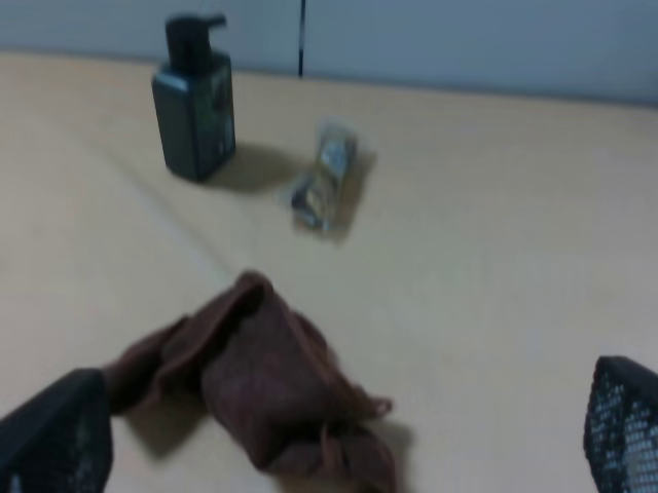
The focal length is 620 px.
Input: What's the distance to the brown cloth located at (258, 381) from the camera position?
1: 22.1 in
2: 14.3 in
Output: 2
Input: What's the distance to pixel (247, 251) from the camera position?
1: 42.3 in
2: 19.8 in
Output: 2
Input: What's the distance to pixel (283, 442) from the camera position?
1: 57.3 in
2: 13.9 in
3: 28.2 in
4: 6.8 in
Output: 2
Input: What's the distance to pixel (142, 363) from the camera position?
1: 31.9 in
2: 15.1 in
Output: 2
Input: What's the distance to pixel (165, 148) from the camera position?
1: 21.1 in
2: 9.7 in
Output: 1
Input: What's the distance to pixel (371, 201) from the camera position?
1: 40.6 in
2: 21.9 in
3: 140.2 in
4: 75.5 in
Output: 2
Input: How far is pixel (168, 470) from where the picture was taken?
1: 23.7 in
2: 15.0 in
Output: 2
